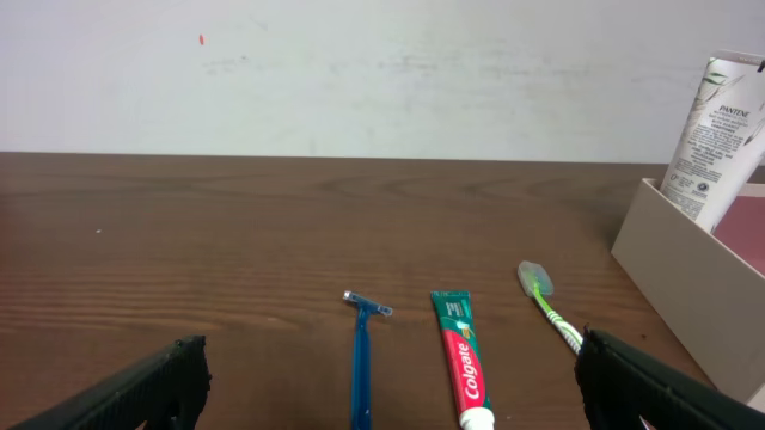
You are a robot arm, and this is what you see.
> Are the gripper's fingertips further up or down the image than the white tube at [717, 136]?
down
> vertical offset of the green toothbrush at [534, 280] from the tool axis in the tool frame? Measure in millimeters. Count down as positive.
143
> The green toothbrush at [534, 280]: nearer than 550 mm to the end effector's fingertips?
yep
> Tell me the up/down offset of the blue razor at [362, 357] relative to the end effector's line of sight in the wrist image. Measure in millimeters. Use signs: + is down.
155
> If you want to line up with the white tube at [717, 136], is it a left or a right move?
right
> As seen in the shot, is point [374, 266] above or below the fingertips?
above
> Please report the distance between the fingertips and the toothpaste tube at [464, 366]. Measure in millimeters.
202
